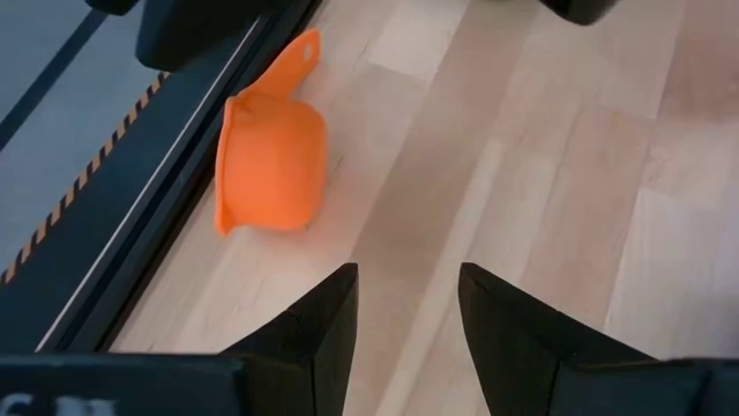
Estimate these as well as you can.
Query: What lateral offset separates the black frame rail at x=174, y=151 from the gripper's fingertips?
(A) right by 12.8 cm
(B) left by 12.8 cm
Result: B
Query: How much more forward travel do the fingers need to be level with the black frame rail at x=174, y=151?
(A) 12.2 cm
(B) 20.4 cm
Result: A
